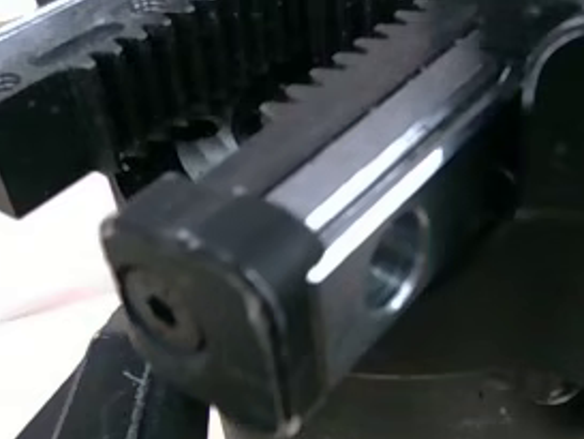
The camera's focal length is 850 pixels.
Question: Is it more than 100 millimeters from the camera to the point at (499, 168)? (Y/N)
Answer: N.

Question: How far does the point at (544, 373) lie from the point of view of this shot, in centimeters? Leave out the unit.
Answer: 7

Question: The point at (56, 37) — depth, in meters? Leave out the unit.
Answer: 0.06

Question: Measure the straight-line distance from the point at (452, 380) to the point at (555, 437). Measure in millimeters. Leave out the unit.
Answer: 16

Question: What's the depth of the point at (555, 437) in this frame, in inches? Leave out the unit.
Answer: 3

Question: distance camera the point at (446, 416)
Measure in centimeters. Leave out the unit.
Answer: 7

